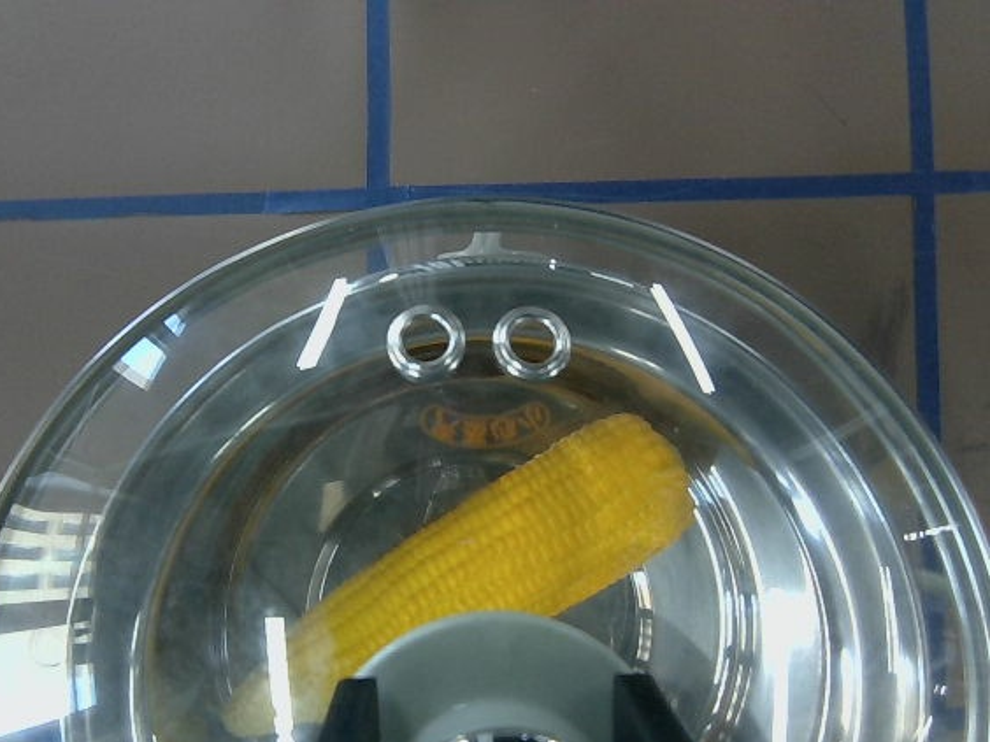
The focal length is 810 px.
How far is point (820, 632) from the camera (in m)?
0.224
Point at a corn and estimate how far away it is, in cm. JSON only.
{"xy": [574, 518], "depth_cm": 26.4}
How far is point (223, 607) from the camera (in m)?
0.246
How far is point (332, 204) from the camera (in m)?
0.362
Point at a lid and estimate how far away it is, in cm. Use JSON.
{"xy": [341, 381], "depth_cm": 23.4}
